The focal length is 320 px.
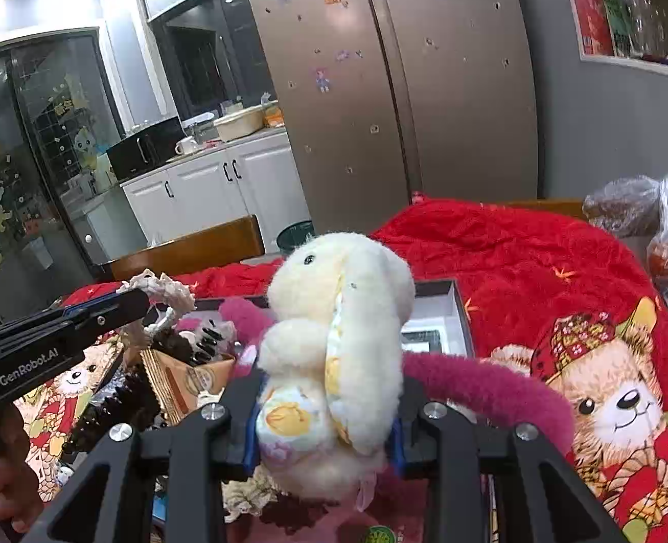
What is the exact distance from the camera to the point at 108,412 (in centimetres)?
15.7

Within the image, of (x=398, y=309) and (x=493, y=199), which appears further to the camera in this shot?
(x=493, y=199)

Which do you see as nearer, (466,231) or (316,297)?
(316,297)

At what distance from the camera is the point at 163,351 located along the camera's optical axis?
0.19m

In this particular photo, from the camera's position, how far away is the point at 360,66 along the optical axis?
85.3 cm

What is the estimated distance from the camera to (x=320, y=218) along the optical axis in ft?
4.00

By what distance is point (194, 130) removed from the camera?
65.52 inches

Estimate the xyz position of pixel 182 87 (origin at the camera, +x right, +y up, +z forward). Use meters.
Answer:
(-1.055, 1.295, 1.736)

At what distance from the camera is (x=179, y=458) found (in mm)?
56

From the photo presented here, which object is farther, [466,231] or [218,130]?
[218,130]

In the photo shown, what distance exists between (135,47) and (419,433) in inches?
100.13

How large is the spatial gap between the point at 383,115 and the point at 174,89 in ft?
5.58

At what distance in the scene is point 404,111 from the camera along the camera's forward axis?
0.92 m

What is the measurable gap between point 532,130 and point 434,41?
1.478 feet

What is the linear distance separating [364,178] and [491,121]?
0.51 meters

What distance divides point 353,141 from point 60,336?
3.456 feet

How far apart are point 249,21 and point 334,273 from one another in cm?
209.9

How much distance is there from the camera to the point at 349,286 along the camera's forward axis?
10.0 cm

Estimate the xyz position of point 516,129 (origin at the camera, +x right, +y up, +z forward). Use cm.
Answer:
(63.4, 48.4, 86.6)

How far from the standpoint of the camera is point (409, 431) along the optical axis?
0.07 m

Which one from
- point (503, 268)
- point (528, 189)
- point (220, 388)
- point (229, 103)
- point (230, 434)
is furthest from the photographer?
point (229, 103)

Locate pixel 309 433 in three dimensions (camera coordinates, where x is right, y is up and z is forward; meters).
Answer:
(-0.006, -0.042, 0.075)

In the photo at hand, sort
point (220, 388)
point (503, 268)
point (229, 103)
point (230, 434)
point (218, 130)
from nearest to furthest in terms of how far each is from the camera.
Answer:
point (230, 434), point (220, 388), point (503, 268), point (218, 130), point (229, 103)
